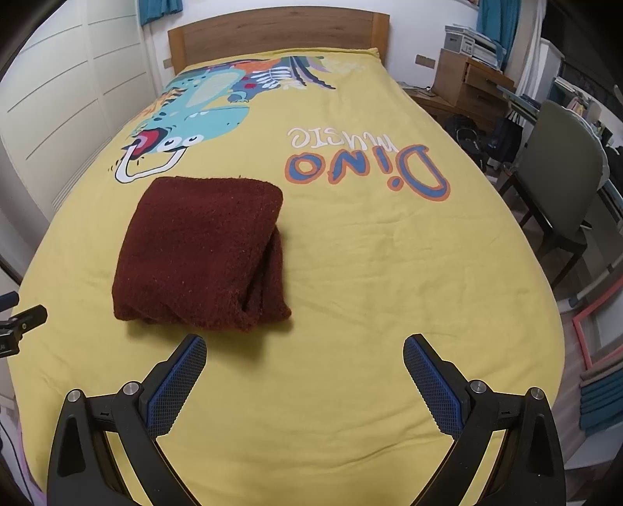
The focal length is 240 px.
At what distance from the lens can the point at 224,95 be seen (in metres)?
0.801

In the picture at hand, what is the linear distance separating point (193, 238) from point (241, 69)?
1316 mm

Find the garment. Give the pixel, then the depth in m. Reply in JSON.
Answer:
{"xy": [198, 249], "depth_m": 0.264}

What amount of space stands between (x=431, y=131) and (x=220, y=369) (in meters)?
0.854

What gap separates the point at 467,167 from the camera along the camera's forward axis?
1.686ft

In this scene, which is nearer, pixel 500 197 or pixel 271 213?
pixel 271 213

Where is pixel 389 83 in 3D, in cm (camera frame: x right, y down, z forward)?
(44.8, -99.2, 97.1)

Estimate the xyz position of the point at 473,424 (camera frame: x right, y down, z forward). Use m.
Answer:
(0.050, 0.048, 0.047)

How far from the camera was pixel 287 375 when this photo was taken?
0.837 feet

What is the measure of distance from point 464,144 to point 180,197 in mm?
1683

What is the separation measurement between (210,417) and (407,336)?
0.851ft

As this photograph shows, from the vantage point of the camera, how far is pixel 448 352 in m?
0.260

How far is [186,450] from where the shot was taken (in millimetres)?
196

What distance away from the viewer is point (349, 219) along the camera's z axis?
1.232ft

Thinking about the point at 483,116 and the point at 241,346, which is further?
the point at 483,116

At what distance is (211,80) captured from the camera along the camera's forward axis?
0.931m

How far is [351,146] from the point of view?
20.17 inches

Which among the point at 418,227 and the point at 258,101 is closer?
the point at 418,227

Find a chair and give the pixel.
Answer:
(561,175)

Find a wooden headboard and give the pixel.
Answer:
(276,30)
